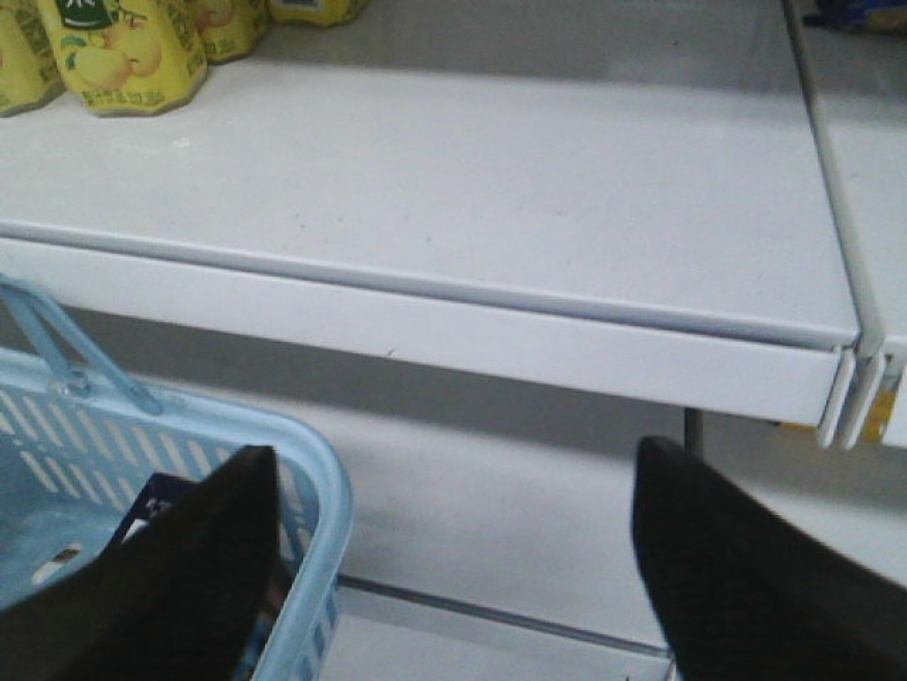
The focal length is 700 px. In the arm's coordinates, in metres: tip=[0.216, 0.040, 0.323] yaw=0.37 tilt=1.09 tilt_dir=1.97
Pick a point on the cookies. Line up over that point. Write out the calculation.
Cookies: pixel (145, 502)
Spot straight below the gripper: (465, 621)
Error right in the image ≈ -0.160 m
Error up in the image ≈ 0.104 m
Image right, in the arm's axes = (cos(yaw), sin(yaw)) = (cos(0.37), sin(0.37)) = (0.932, 0.362)
Image up, in the arm's axes = (-sin(yaw), cos(yaw)) = (-0.362, 0.932)
Move = error right * image right + error up * image up = -0.160 * (0.932, 0.362) + 0.104 * (-0.362, 0.932) = (-0.187, 0.039) m
New position = tip + move = (0.216, 0.040) + (-0.187, 0.039) = (0.029, 0.079) m
Distance to move = sqrt((-0.187)^2 + 0.039^2) = 0.191 m
Lined up to begin with (within 0.02 m)? 0.191 >= 0.02, so no
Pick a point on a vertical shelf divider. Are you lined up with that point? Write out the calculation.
Vertical shelf divider: pixel (845, 231)
Spot straight below the gripper: (465, 621)
Error right in the image ≈ 0.146 m
Error up in the image ≈ 0.145 m
Image right, in the arm's axes = (cos(yaw), sin(yaw)) = (cos(0.37), sin(0.37)) = (0.932, 0.362)
Image up, in the arm's axes = (-sin(yaw), cos(yaw)) = (-0.362, 0.932)
Move = error right * image right + error up * image up = 0.146 * (0.932, 0.362) + 0.145 * (-0.362, 0.932) = (0.084, 0.188) m
New position = tip + move = (0.216, 0.040) + (0.084, 0.188) = (0.300, 0.228) m
Distance to move = sqrt(0.084^2 + 0.188^2) = 0.206 m
Lined up (within 0.02 m)? 0.206 >= 0.02, so no
